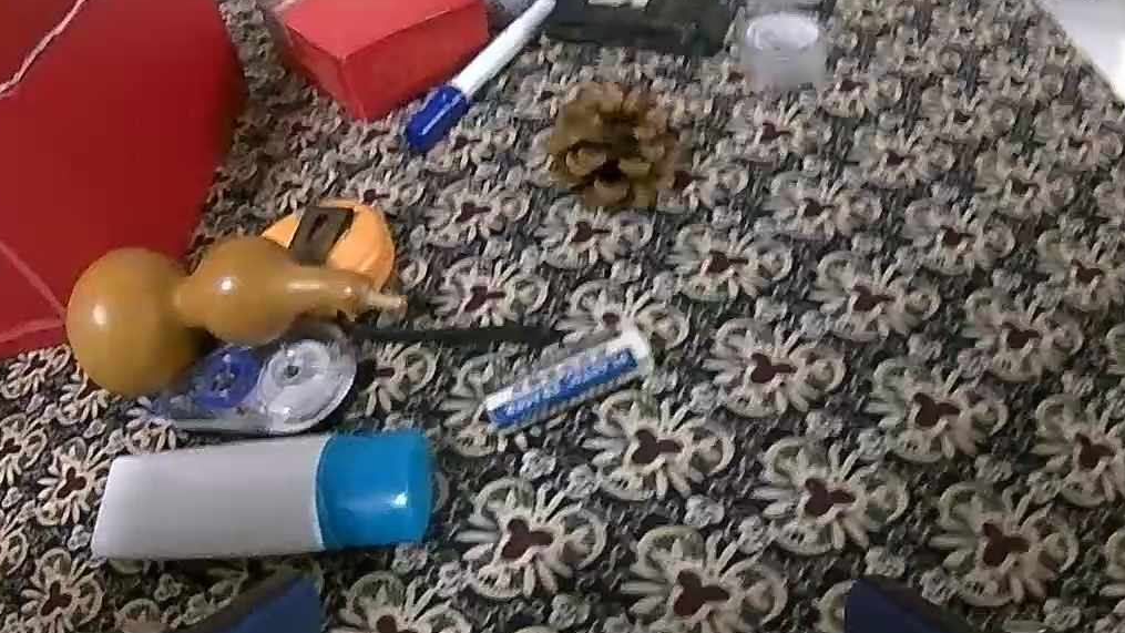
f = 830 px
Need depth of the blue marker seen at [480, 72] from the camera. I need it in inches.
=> The camera is 15.1 inches from the blue marker seen at [480, 72].
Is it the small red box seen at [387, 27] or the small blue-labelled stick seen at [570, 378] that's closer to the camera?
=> The small blue-labelled stick sits closer.
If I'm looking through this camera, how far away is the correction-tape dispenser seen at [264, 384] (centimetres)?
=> Estimated at 28.1 centimetres.
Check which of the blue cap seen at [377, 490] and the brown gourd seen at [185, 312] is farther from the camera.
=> Looks like the brown gourd.
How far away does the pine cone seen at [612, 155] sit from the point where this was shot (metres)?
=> It's roughly 0.306 metres from the lens.
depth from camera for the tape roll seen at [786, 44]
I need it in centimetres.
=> Approximately 35.3 centimetres.
